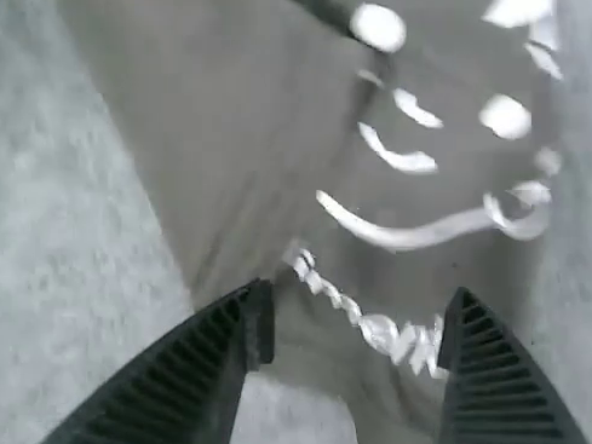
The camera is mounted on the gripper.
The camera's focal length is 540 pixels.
which one is more distant the spot at (256, 307) or the olive shirt at (276, 124) Answer: That would be the olive shirt at (276, 124).
Range to the spot at (145, 51)? Answer in metres. Answer: It's about 0.177 metres away.
Estimate the depth separation of the spot at (397, 101) relative to the spot at (224, 346). Answer in metres. Answer: I'd say 0.068 metres.
i need the depth for the spot at (121, 183)
Answer in metres. Answer: About 0.205 metres.
Would you say the spot at (584, 94) sits under 0.11 metres away from the camera? Answer: no
Determine whether the spot at (5, 344) is positioned at a distance of less than 0.5 metres from the camera. Answer: yes
